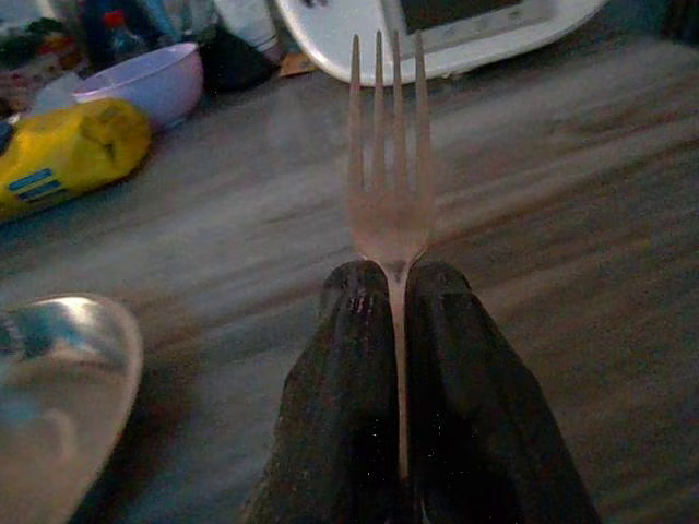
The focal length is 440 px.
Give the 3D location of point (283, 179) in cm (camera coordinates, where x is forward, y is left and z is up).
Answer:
(30.9, 4.4, 5.3)

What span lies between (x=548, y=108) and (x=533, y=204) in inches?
4.28

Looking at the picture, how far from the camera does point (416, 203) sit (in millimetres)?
120

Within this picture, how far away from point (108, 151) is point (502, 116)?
0.974 feet

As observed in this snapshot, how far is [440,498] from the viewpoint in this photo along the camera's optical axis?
65mm

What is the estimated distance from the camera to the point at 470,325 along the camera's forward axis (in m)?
0.071

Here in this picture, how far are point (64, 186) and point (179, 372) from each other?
0.237 m

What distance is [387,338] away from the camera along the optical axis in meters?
0.071

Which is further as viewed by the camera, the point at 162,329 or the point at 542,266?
the point at 162,329

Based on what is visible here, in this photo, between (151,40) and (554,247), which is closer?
(554,247)

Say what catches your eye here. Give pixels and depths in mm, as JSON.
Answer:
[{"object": "fork", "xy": [390, 209], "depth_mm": 119}]

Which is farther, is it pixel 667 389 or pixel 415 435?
pixel 667 389

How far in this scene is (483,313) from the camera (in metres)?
0.076

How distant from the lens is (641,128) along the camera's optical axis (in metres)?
0.242

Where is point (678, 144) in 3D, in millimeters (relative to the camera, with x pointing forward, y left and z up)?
(222, -168, 56)

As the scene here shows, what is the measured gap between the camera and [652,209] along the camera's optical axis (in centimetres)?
19.1

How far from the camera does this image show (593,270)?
6.84 inches

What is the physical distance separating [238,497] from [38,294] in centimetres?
21.1
